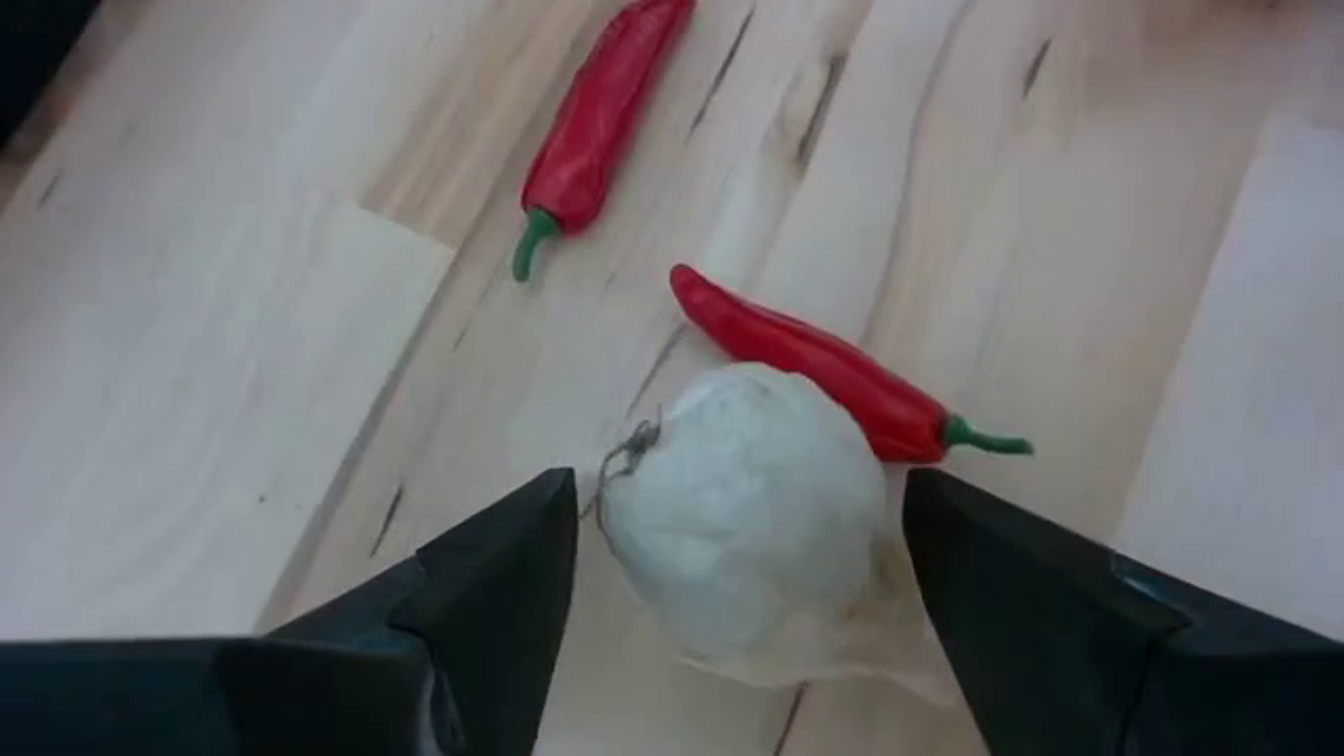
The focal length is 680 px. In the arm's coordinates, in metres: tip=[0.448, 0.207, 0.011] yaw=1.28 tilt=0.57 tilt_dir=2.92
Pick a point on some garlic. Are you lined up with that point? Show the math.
Garlic: pixel (748, 521)
Spot straight below the gripper: (741, 504)
Gap right in the image ≈ 0.000 m
Gap up in the image ≈ -0.004 m
Image right, in the arm's axes = (cos(yaw), sin(yaw)) = (cos(1.28), sin(1.28)) = (0.287, 0.958)
Image up, in the arm's axes = (-sin(yaw), cos(yaw)) = (-0.958, 0.287)
Move = gap right · image right + gap up · image up = 0.000 · (0.287, 0.958) + (-0.004) · (-0.958, 0.287) = (0.004, -0.001) m
New position = tip + move = (0.448, 0.207) + (0.004, -0.001) = (0.452, 0.206) m
Distance to move = √(0.004² + (-0.001)²) = 0.004 m
Lined up (within 0.02 m)? 0.004 < 0.02, so yes
